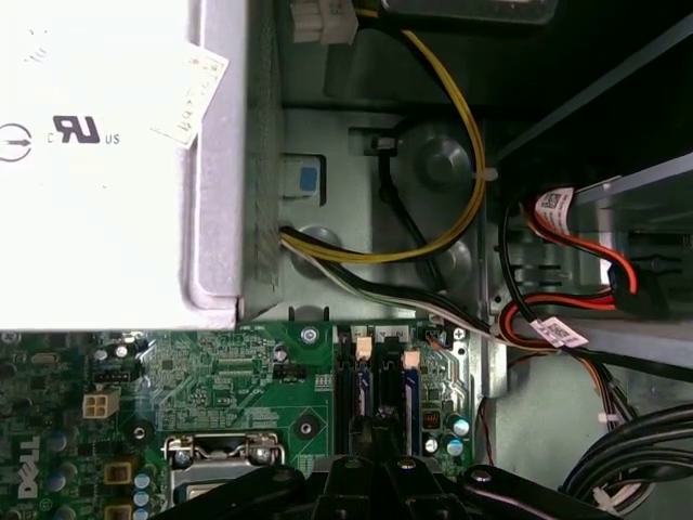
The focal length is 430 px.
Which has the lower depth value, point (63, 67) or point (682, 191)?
point (63, 67)

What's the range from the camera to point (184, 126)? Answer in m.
0.063

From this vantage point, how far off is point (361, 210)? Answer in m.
0.221

